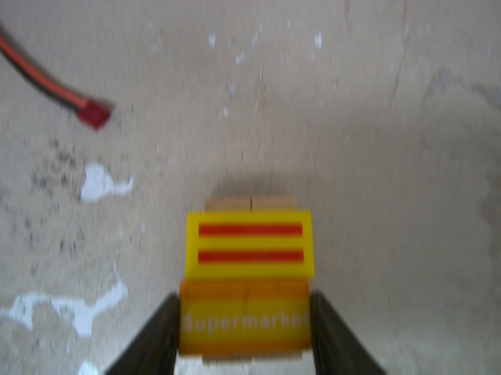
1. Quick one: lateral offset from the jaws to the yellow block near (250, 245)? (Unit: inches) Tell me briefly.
Roughly 0.2 in right.
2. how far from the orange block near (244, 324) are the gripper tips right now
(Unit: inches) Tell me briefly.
About 0.3 in.
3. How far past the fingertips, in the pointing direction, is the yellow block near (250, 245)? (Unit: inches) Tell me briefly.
Close to 0.5 in.
